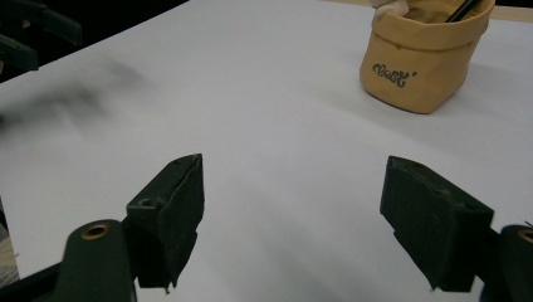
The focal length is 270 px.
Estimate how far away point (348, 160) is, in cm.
21.1
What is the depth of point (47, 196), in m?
0.253
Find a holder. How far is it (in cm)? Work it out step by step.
Position in the image: (421, 57)
Edges: (371, 33), (469, 61)
Size in pixels = sqrt((469 - 371)**2 + (61 - 33)**2) = 102 px
Real size ~ 7.5 cm
Distance = focal length * real size / size in pixels = 270 * 7.5 / 102 = 19.9 cm
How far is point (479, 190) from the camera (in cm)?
17.5
